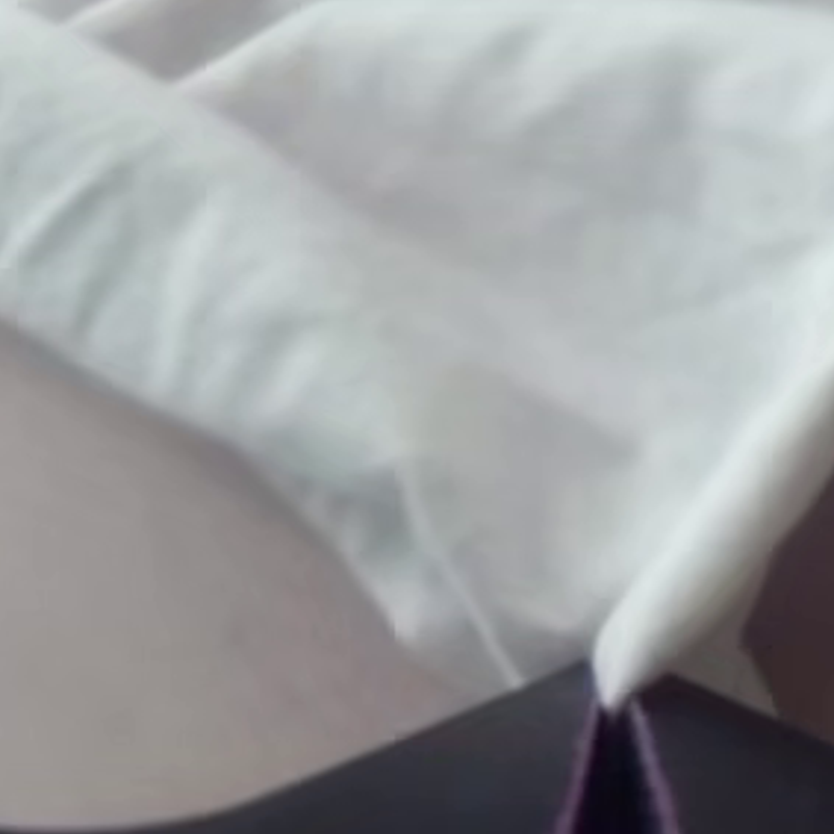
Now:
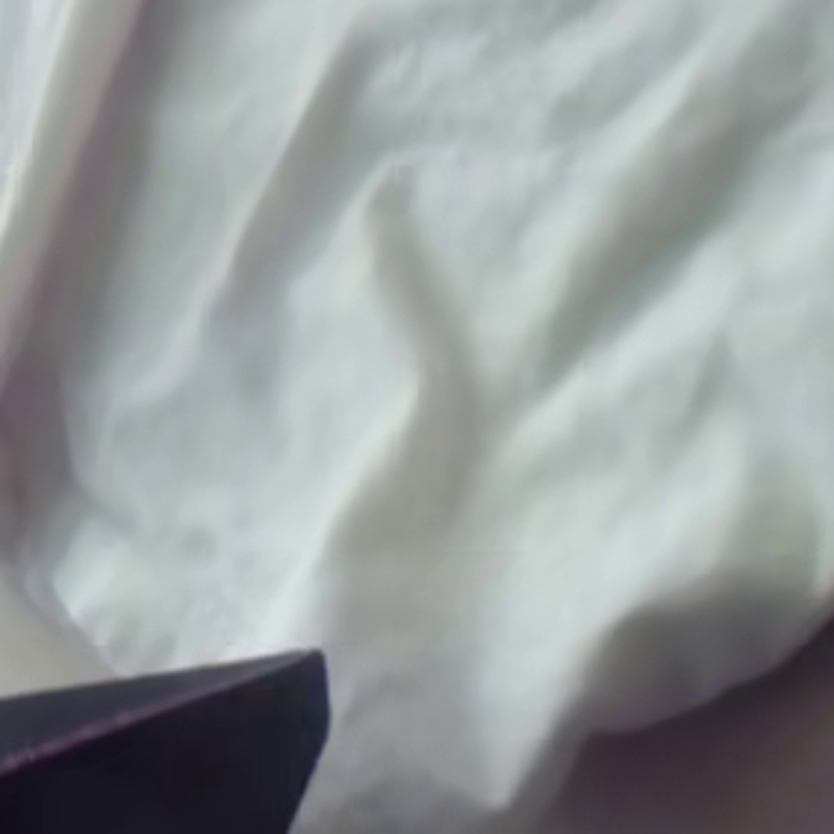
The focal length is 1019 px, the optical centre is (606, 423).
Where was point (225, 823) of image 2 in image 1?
on the gripper
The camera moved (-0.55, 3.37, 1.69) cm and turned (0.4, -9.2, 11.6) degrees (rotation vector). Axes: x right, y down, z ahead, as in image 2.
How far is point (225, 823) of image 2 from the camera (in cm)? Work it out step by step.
Same point in image 1: it moves with the camera, so can't triangulate
Depth ≈ 8.4 cm
